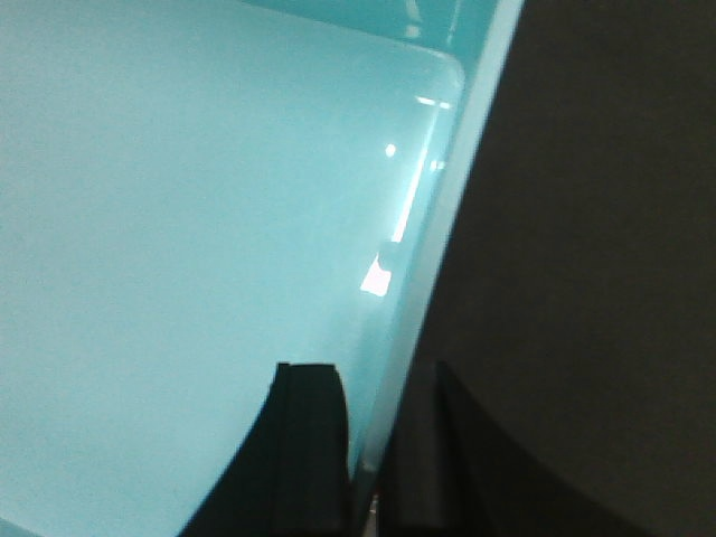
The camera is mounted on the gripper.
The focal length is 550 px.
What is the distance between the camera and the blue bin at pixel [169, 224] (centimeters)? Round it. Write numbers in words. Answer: Twenty centimetres
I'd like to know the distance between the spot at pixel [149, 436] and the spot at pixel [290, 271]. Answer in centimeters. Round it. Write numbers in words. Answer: Eight centimetres
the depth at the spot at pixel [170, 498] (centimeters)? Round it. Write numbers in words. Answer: Twenty centimetres
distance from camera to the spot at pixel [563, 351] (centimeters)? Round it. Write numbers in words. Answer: Thirty-seven centimetres
